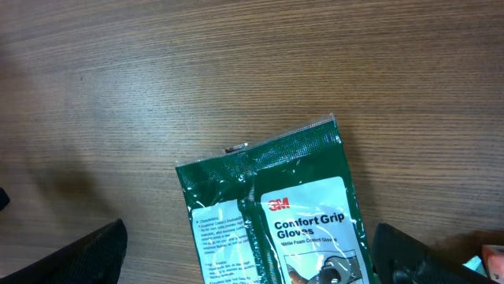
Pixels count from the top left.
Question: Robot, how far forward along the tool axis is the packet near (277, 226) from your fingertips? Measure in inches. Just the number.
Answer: 2.8

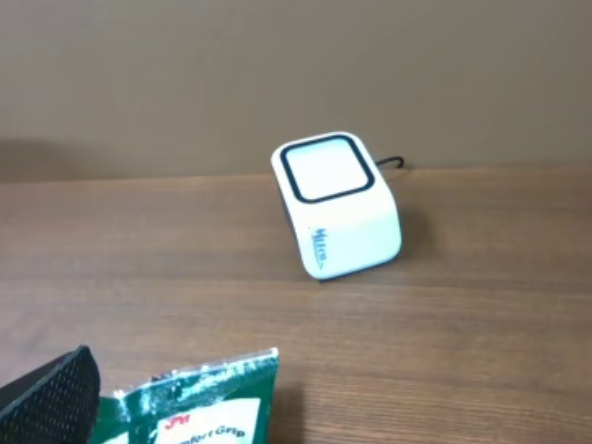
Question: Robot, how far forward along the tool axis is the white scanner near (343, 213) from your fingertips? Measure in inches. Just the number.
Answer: 12.6

